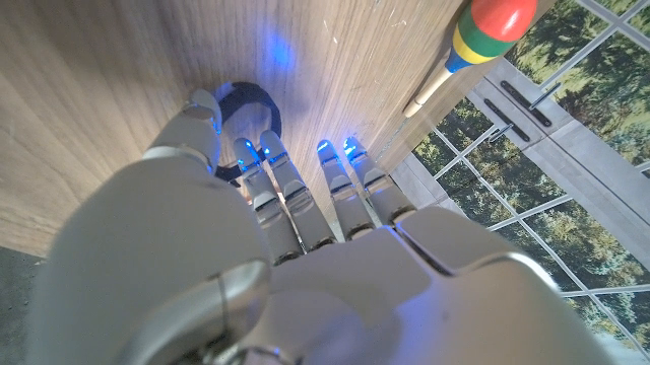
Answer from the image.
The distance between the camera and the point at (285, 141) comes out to 0.229 meters.
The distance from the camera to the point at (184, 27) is 0.101 meters.
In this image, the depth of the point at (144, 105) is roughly 0.118 meters.
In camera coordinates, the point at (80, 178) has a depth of 0.129 meters.
